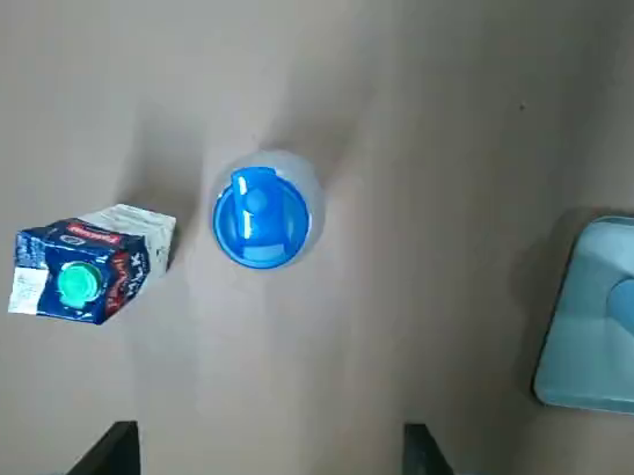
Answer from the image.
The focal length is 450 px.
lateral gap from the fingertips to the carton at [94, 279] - left by 157mm
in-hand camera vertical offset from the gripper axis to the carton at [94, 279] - up by 29mm
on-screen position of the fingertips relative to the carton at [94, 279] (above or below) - below
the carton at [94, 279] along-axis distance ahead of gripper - 204mm
